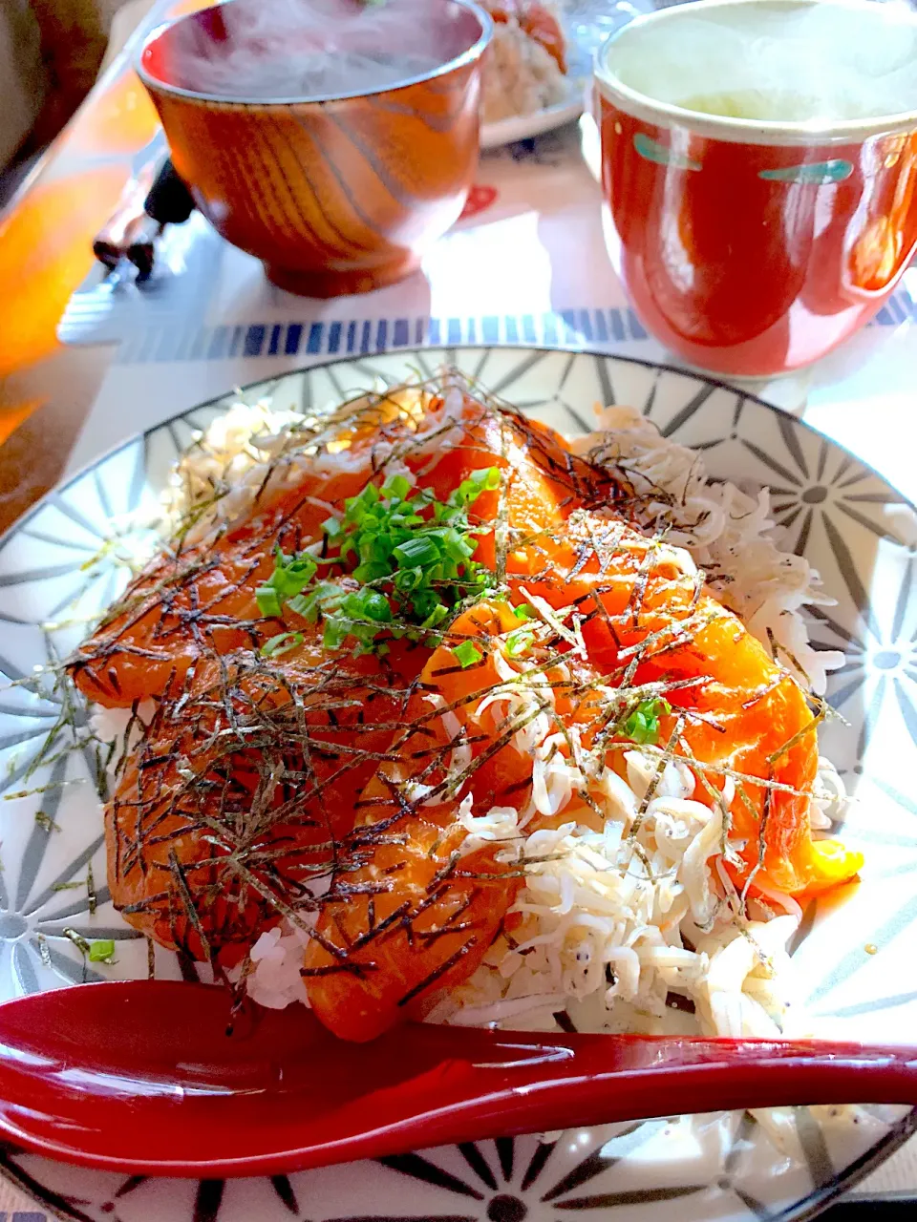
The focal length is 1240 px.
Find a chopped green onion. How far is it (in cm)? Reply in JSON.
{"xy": [385, 565], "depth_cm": 25.5}
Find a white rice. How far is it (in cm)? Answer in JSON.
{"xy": [634, 864], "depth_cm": 23.3}
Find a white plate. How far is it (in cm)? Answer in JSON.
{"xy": [536, 118], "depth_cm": 43.5}
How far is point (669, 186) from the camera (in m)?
0.29
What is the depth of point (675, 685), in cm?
23.7
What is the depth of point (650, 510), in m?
0.29
